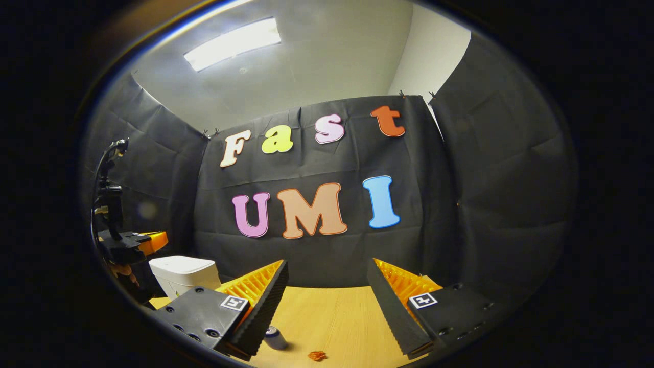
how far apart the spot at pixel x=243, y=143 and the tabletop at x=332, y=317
1360 millimeters.
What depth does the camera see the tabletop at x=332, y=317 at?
472 millimeters.
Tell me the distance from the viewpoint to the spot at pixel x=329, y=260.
817 millimeters.
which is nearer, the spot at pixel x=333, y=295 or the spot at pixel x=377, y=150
The spot at pixel x=333, y=295.
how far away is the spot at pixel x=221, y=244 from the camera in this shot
991 millimeters.
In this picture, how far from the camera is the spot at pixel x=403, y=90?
1491 millimeters.
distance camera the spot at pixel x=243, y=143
1150 millimeters.
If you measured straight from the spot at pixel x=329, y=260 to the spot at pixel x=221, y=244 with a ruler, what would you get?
764 millimeters.
